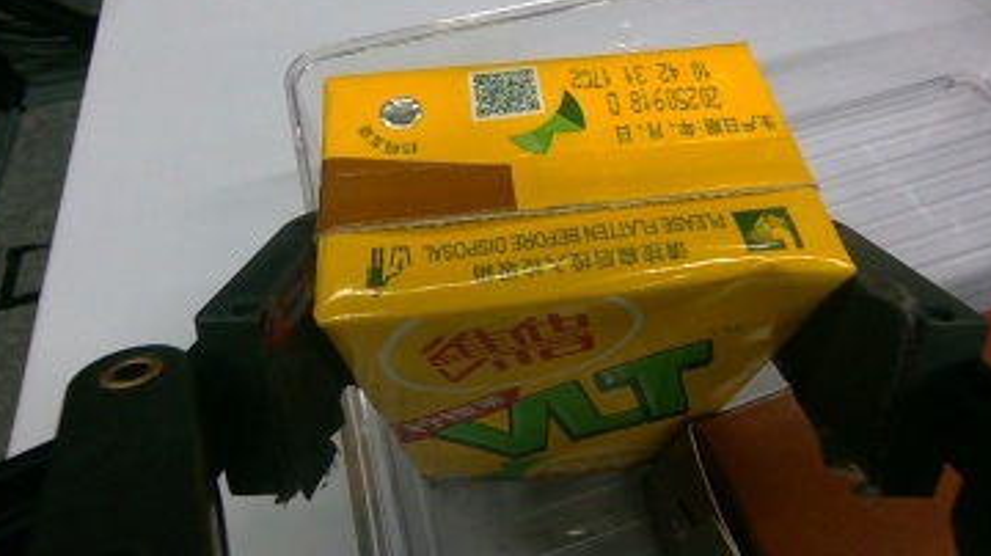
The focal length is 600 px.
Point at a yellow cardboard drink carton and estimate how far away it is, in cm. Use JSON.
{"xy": [582, 254], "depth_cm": 6.3}
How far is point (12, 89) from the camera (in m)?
1.151
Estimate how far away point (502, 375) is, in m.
0.078
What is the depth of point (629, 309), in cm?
6.5
